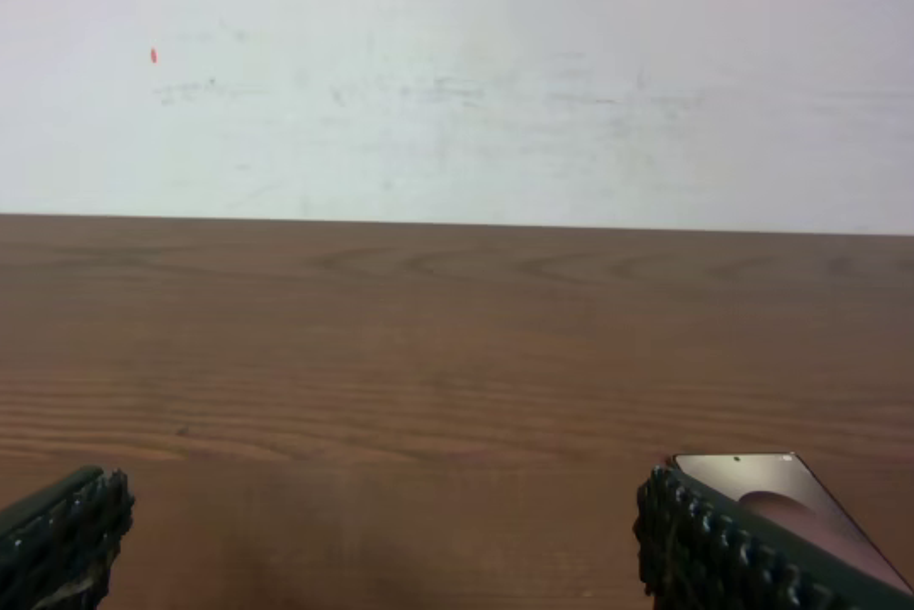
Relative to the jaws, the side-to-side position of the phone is 218 mm to the right.
